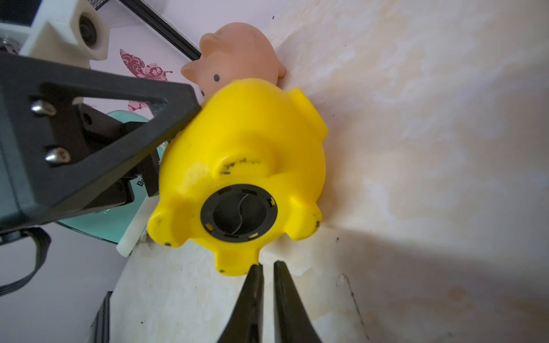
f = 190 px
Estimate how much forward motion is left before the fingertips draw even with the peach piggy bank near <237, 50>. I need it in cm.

18.9 cm

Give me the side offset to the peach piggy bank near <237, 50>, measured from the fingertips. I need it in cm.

Left 3.7 cm

